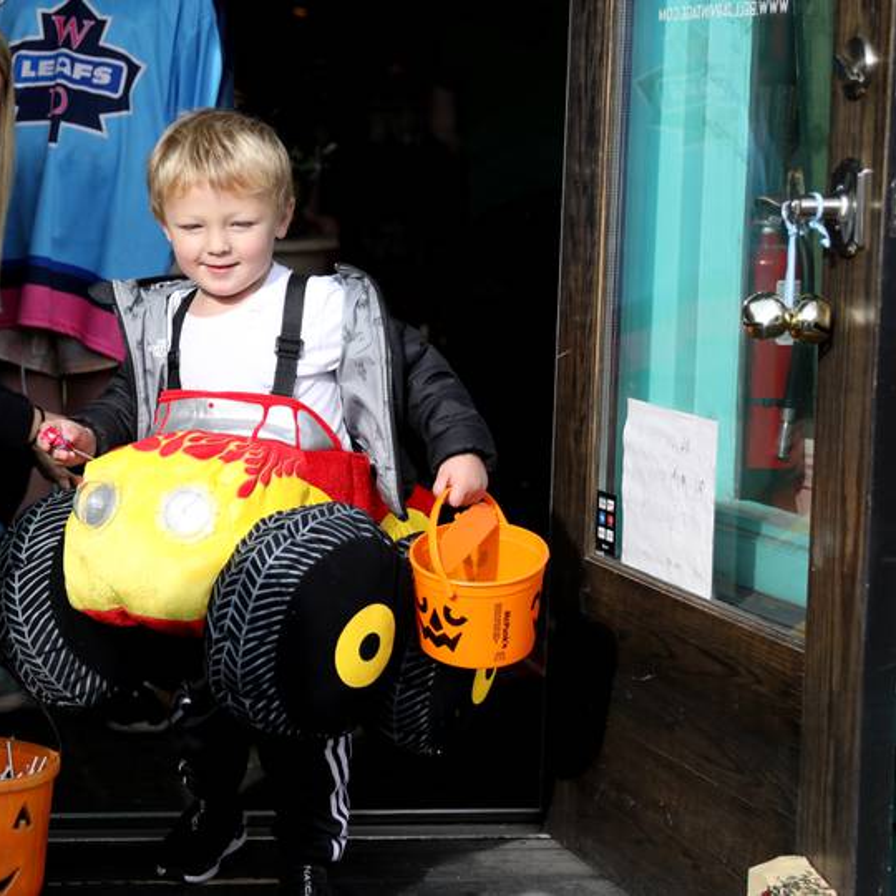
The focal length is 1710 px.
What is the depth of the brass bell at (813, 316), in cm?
252.7
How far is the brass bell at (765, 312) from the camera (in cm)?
258.0
